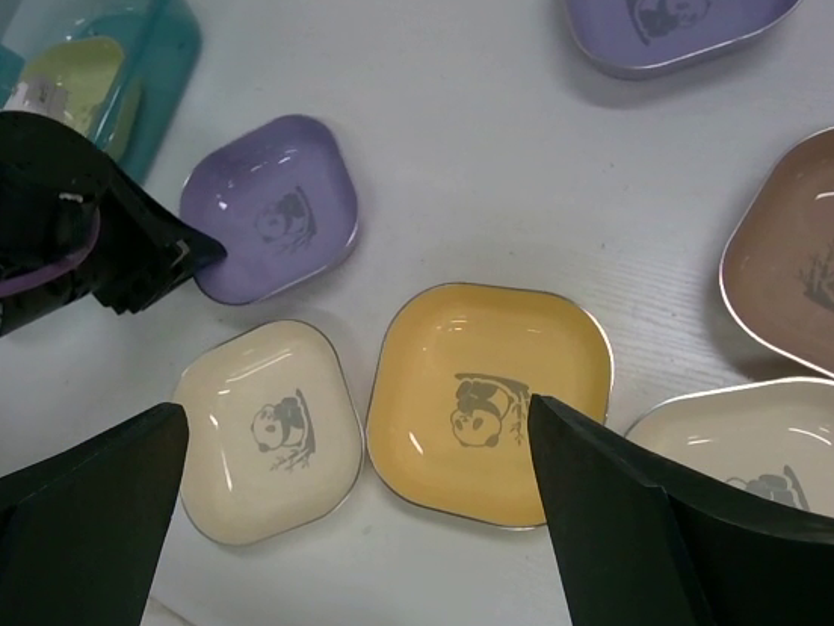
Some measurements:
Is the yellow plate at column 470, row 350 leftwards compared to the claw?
no
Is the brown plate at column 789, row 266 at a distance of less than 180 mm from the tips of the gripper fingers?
no
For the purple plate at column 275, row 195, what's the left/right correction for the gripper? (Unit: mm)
Roughly 76 mm left for the purple plate at column 275, row 195.
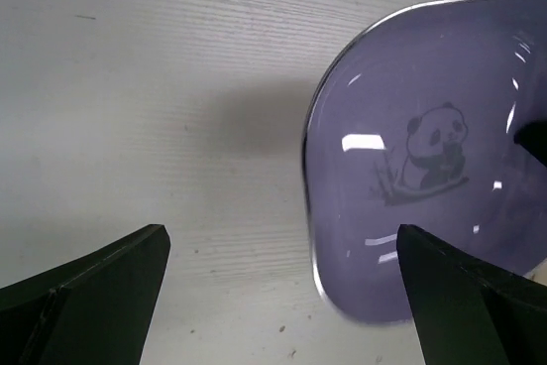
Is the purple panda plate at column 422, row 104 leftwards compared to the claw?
no
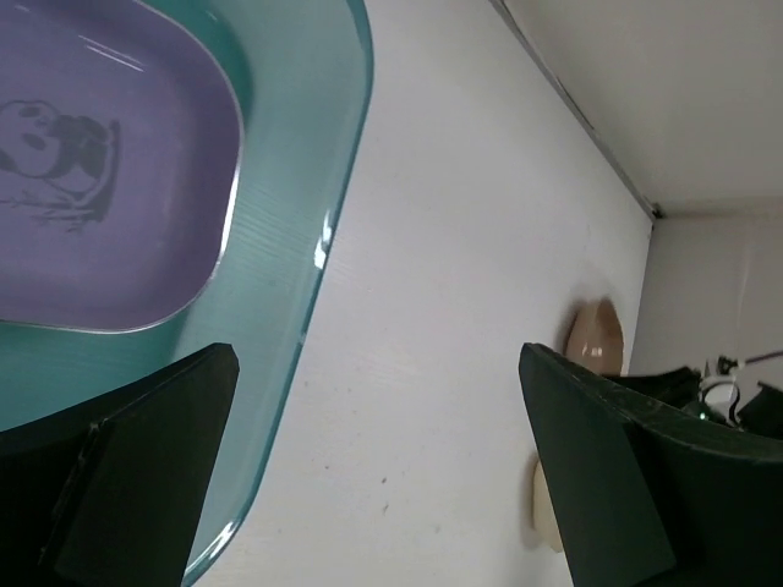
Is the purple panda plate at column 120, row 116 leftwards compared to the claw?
yes
